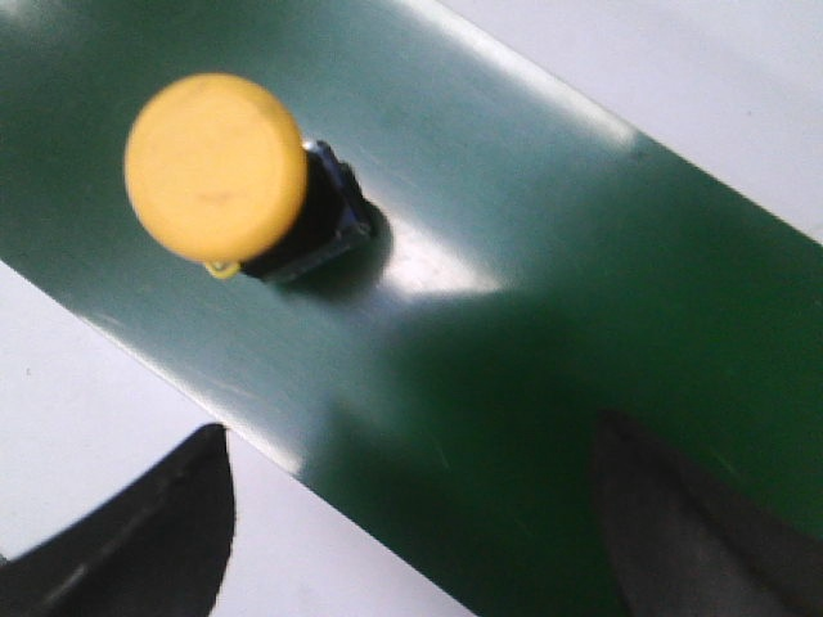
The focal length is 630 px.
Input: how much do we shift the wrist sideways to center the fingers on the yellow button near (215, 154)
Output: 3.4 cm left
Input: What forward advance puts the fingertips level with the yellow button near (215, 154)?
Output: about 0.7 cm
